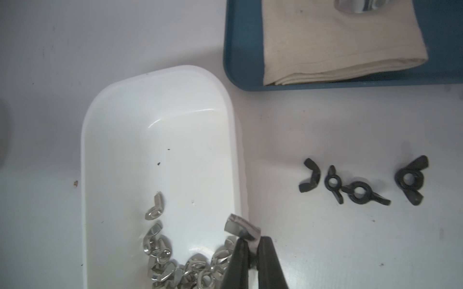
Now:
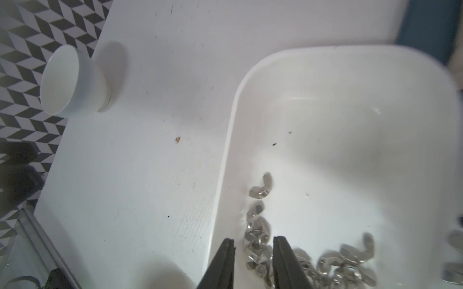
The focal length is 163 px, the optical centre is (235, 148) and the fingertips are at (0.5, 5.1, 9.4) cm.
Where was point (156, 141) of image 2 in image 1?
[55, 191]
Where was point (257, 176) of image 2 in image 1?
[150, 198]
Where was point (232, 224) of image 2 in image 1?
[131, 253]
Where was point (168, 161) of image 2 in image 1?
[71, 208]
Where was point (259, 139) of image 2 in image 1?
[144, 163]
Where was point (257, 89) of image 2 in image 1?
[108, 124]
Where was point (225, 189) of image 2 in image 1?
[99, 225]
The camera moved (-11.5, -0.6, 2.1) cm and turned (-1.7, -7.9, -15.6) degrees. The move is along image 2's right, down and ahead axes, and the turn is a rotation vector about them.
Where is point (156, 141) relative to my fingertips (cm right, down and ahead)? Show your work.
Match in image 1: (55, 191)
Lens distortion: small
Corrected for the turn = (55, 191) rotated by (1.7, 7.9, 15.6) degrees = (95, 140)
Parallax in x = 95 - 156 = -61 px
Pixels from centre = 95 - 235 = -140 px
Depth = (focal length * move right - pixels from centre * move ahead) / parallax = (163 * (-11.5) - (-140) * 2.1) / (-61) = (-1874.5 - (-294)) / (-61) = -1580.5 / (-61) = 25.9 cm
Right of the camera = (x - centre x) * depth / focal length = (156 - 235) * 25.9 / 163 = -12.6 cm
Down from the camera = (y - centre y) * depth / focal length = (141 - 148) * 25.9 / 163 = -1.1 cm
From the fingertips = (right, down, depth) - fingertips = (-12.6, -1.1, 25.9) - (0.5, 5.1, 9.4) = (-13.1, -6.2, 16.5) cm
Between the fingers? no
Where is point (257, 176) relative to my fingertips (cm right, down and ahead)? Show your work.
Match in image 1: (150, 198)
Lens distortion: small
Corrected for the turn = (150, 198) rotated by (1.7, 7.9, 15.6) degrees = (168, 170)
Parallax in x = 168 - 257 = -89 px
Pixels from centre = 168 - 235 = -67 px
Depth = (focal length * move right - pixels from centre * move ahead) / parallax = (163 * (-11.5) - (-67) * 2.1) / (-89) = (-1874.5 - (-140.7)) / (-89) = -1733.8 / (-89) = 19.5 cm
Right of the camera: about 2.7 cm
Down from the camera: about 3.2 cm
From the fingertips = (right, down, depth) - fingertips = (2.7, 3.2, 19.5) - (0.5, 5.1, 9.4) = (2.2, -1.9, 10.1) cm
Between the fingers? no
